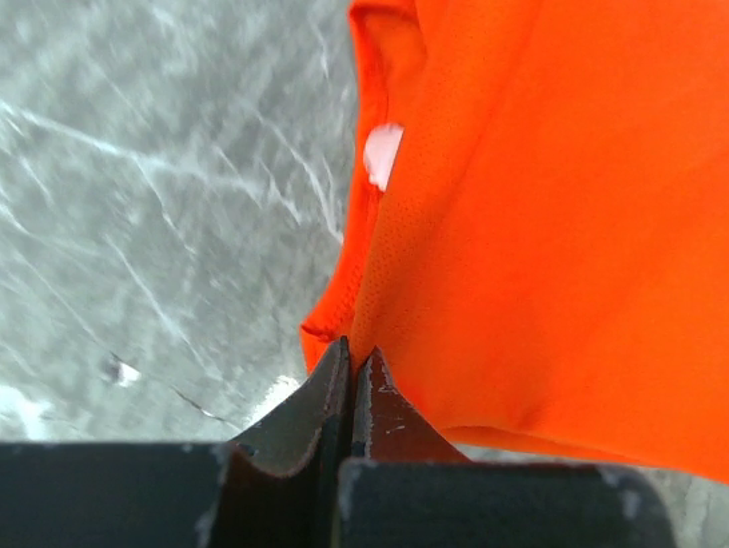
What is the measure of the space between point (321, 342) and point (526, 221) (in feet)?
0.31

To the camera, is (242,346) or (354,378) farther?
(242,346)

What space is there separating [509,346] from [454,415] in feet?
0.11

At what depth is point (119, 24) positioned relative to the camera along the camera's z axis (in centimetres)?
23.7

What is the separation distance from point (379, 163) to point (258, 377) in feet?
0.33

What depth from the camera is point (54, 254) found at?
8.74 inches

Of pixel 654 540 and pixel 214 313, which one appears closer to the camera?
pixel 654 540

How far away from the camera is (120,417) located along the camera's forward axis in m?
0.21

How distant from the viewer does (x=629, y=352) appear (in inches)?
7.77

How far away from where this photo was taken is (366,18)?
0.23 meters

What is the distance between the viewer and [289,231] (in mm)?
225

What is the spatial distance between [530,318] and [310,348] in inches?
3.49

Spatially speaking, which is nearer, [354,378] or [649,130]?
[354,378]

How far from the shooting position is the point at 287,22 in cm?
23.8

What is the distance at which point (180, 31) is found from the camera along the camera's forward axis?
237 millimetres

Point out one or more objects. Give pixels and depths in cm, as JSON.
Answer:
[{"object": "orange t-shirt", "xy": [596, 211], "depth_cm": 21.1}]

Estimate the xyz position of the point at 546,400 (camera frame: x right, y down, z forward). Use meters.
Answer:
(0.069, 0.047, 0.192)

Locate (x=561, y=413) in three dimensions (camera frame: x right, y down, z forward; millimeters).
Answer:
(74, 52, 191)
